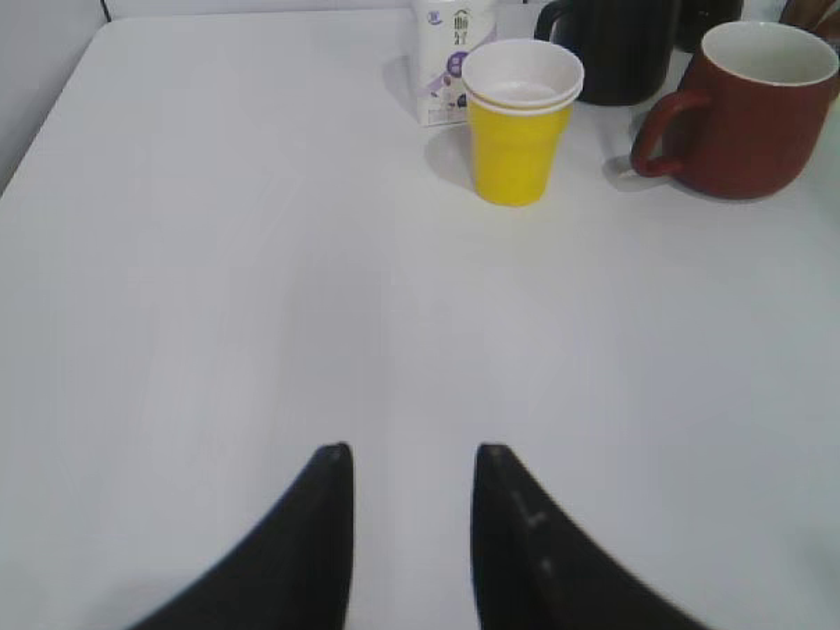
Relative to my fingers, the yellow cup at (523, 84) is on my right.
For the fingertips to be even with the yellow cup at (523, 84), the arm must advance 35.9 centimetres.
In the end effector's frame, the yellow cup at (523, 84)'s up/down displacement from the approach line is 5.0 centimetres up.
